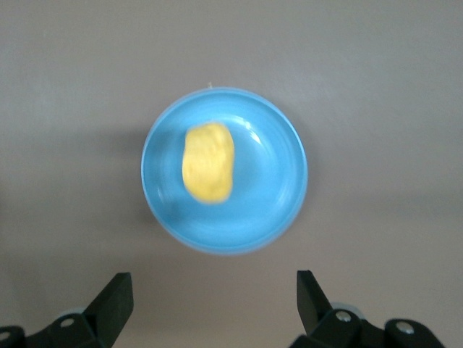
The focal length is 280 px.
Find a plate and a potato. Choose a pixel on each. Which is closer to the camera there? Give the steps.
Plate: pixel (278, 182), depth ≈ 34.2 cm
Potato: pixel (208, 162), depth ≈ 30.5 cm
Depths: 30.5 < 34.2
Closer: potato
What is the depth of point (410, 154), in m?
0.33
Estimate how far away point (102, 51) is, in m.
0.33
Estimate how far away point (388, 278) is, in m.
0.37
